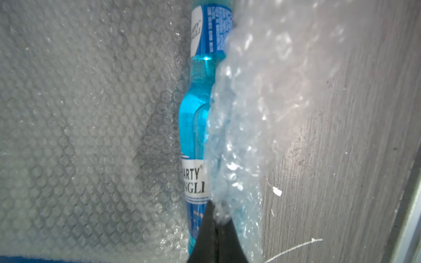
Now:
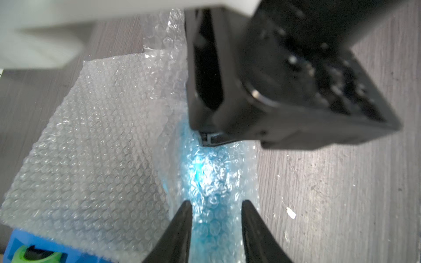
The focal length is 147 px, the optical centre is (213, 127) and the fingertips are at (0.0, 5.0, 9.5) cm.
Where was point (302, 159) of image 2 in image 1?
[289, 134]
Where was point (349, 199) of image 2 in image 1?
[339, 168]
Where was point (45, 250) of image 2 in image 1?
out of view
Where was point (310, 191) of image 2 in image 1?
[297, 167]
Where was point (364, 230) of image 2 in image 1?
[351, 193]
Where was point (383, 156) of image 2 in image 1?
[385, 114]
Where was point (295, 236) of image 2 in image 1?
[282, 210]
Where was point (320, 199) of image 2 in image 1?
[308, 172]
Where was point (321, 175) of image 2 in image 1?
[311, 148]
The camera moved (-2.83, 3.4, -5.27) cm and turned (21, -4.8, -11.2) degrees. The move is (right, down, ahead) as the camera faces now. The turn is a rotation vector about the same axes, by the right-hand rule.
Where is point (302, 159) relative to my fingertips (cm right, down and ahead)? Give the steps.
In image 1: (289, 134)
Lens distortion: small
With the camera's turn undone = (289, 134) rotated by (-21, 4.8, 11.2) degrees = (306, 213)
Shift in y = 213 - 159 = 54 px
Pixels from centre = 213 - 127 = 86 px
Depth = (focal length · move down - pixels from centre · move ahead) / shift = (147 · 3.4 - 86 · (-5.27)) / 54 = (499.8 - (-453.22)) / 54 = 953.02 / 54 = 17.6 cm
Right of the camera ≈ 10.7 cm
Down from the camera ≈ 3.6 cm
Offset = (right, down, depth) - fingertips = (10.7, 3.6, 17.6) - (0.0, 5.0, 9.5) = (10.7, -1.4, 8.1) cm
Between the fingers? no
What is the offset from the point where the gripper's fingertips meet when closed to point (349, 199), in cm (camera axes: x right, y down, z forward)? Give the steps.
In image 1: (339, 168)
Lens distortion: small
With the camera's turn undone = (339, 168) rotated by (-21, 4.8, 11.2) degrees = (379, 281)
Shift in y = 281 - 199 = 82 px
Pixels from centre = 281 - 127 = 154 px
Depth = (focal length · move down - pixels from centre · move ahead) / shift = (147 · 3.4 - 154 · (-5.27)) / 82 = (499.8 - (-811.58)) / 82 = 1311.38 / 82 = 16.0 cm
Right of the camera ≈ 14.9 cm
Down from the camera ≈ 7.4 cm
Offset = (right, down, depth) - fingertips = (14.9, 7.4, 16.0) - (0.0, 5.0, 9.5) = (14.9, 2.4, 6.5) cm
Between the fingers? no
